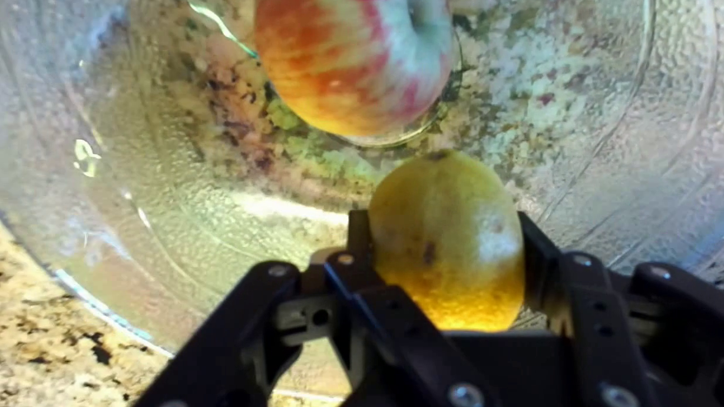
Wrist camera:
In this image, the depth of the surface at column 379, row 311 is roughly 4 in.
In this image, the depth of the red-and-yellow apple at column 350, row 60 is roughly 6 in.
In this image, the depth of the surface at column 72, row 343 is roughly 13 in.
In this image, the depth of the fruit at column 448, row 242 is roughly 5 in.
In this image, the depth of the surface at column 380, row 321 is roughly 4 in.
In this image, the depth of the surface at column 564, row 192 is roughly 11 in.
